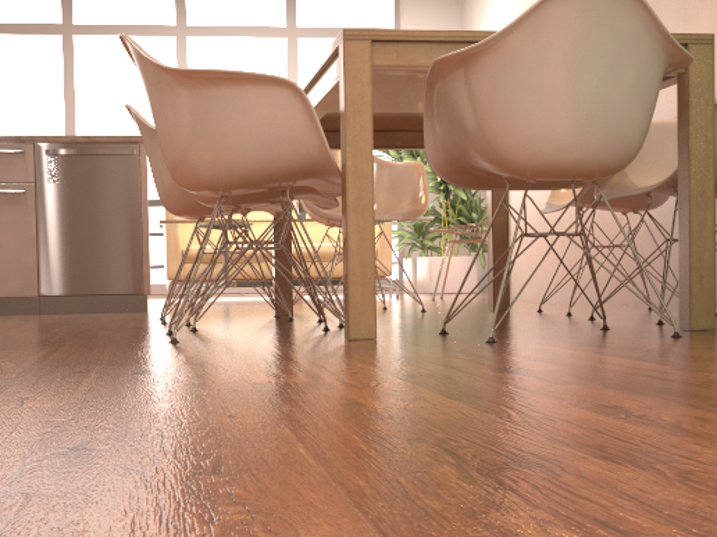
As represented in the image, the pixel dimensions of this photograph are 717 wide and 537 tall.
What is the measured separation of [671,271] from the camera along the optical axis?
484 cm

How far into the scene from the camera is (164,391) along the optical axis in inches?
72.6

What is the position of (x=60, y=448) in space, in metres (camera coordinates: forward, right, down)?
(1.24, -0.30, 0.18)

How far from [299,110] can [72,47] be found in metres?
8.43

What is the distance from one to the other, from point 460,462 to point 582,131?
6.75 ft

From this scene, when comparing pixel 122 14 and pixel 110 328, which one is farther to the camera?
pixel 122 14

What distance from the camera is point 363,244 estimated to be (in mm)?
3224

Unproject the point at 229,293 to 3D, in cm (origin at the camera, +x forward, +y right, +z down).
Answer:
(1142, -120, 24)

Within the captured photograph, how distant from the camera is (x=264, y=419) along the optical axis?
146 cm

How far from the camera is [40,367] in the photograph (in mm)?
2429

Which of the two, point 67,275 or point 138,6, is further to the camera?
point 138,6

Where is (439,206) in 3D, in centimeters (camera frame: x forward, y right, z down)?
(1068, 70, -54)

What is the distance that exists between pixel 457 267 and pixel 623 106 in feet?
23.2

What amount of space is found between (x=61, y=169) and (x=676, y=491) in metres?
5.56

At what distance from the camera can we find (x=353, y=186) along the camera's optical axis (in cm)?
322

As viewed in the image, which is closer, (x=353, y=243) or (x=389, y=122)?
(x=353, y=243)

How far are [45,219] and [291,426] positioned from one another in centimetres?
502

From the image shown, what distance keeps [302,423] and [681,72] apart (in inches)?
90.8

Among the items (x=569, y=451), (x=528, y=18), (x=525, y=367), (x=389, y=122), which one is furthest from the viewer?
(x=389, y=122)

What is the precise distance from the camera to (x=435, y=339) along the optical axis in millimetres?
3195

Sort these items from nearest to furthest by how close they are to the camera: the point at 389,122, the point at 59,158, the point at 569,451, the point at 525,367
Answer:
the point at 569,451 < the point at 525,367 < the point at 389,122 < the point at 59,158

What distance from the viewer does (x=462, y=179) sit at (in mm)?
3469

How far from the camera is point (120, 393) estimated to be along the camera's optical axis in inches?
72.2
